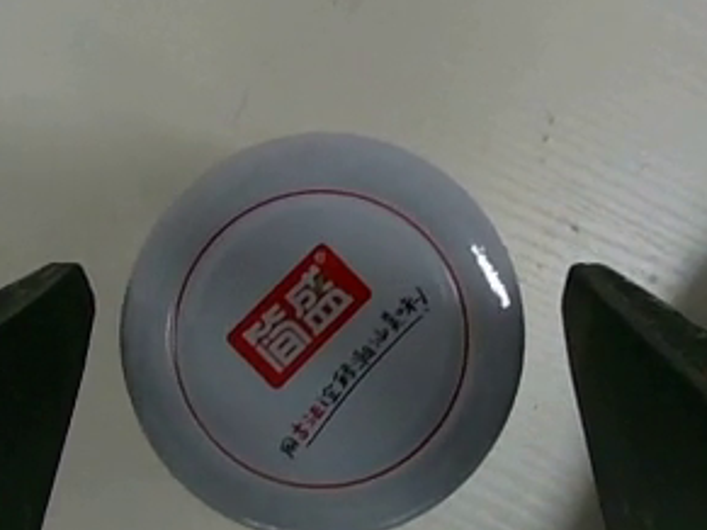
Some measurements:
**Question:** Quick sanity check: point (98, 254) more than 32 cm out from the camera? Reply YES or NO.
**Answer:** NO

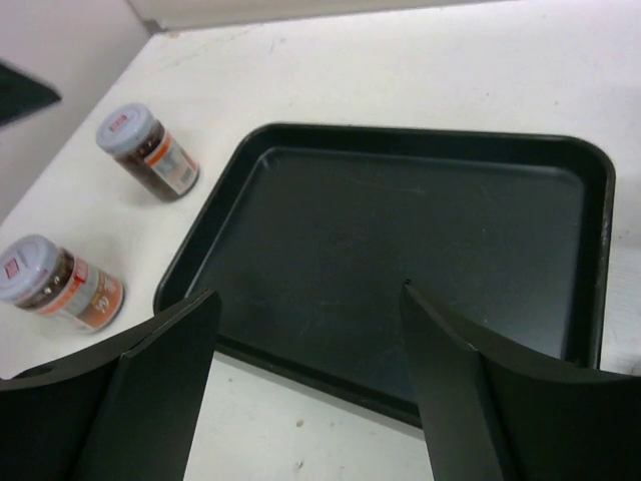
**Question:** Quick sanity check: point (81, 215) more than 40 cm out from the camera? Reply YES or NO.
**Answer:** YES

